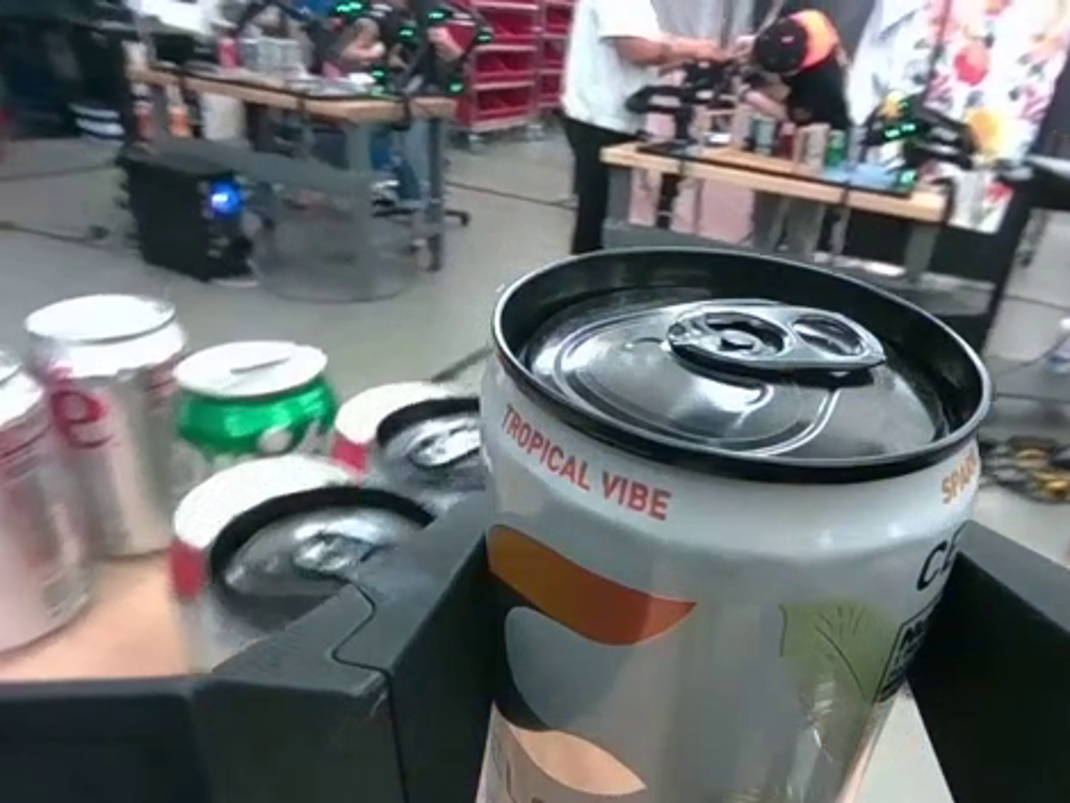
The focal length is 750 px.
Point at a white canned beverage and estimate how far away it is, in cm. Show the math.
Position in the image: (733, 402)
Endpoints: (489, 536), (957, 536)
Size in pixels = 957 - 489 = 468 px
Real size ≈ 4.8 cm
Distance = focal length × real size / size in pixels = 750 × 4.8 / 468 = 7.7 cm
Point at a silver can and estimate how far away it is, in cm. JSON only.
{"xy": [106, 338], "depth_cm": 32.6}
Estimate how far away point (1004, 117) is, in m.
4.042
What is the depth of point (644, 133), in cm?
284.7
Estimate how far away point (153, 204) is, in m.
3.099
